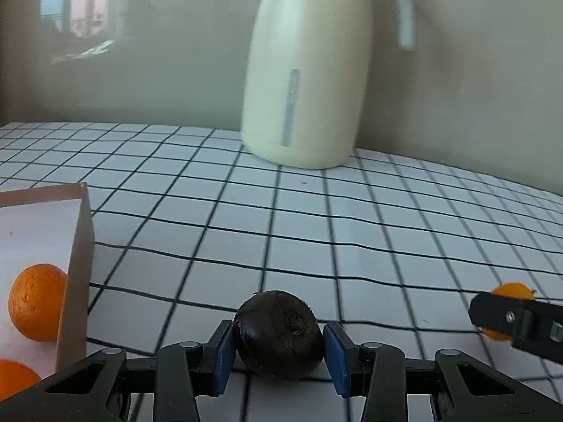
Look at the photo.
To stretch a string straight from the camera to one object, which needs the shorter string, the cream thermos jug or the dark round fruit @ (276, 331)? The dark round fruit
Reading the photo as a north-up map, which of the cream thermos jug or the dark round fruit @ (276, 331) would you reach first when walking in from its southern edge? The dark round fruit
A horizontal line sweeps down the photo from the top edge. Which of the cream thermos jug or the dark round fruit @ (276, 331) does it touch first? The cream thermos jug
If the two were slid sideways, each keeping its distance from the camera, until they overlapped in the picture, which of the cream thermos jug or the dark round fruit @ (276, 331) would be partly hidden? The cream thermos jug
